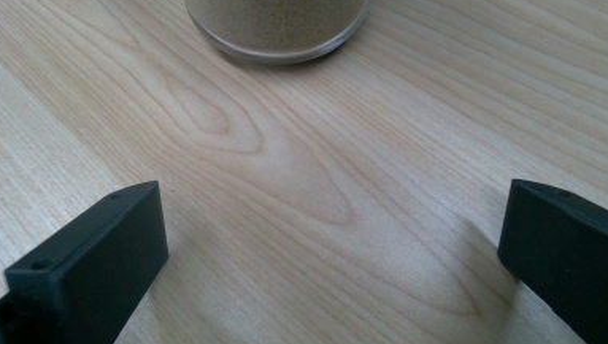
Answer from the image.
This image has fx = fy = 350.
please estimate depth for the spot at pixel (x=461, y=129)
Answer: 6.1 in
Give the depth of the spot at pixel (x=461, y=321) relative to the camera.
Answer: 4.7 in
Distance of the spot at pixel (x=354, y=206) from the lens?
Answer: 5.4 in
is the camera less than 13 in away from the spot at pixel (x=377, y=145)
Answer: yes
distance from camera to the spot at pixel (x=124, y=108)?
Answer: 6.2 in
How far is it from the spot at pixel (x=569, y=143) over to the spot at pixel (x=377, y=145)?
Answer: 3.3 in
